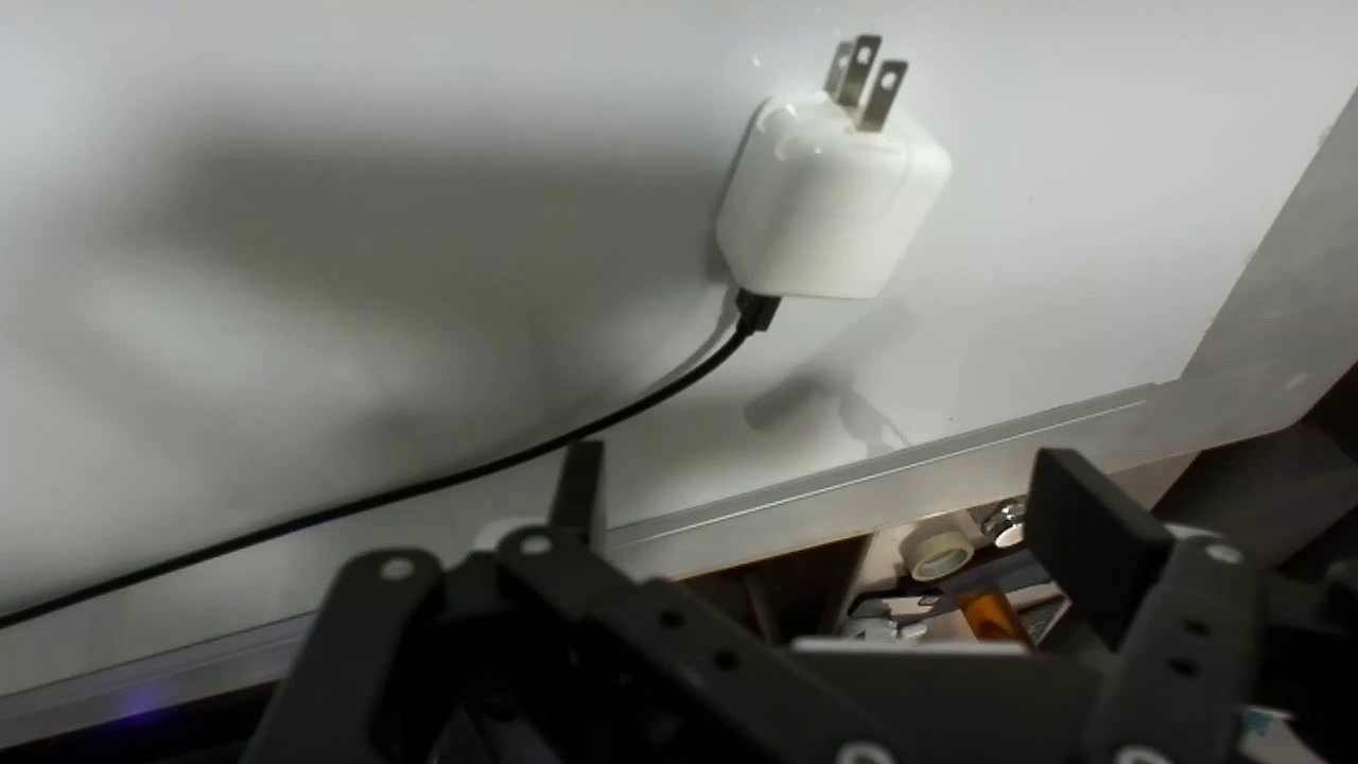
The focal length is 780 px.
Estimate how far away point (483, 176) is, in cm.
18.6
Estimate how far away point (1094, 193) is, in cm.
24.6
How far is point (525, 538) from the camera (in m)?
0.114
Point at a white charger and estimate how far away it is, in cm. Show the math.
Location: (836, 181)
Edges: (764, 294), (904, 62)
Apparent size = sqrt((904 - 764)^2 + (294 - 62)^2) = 271 px
Real size: about 6.2 cm
Distance from the camera = focal length * real size / apparent size = 780 * 6.2 / 271 = 17.8 cm
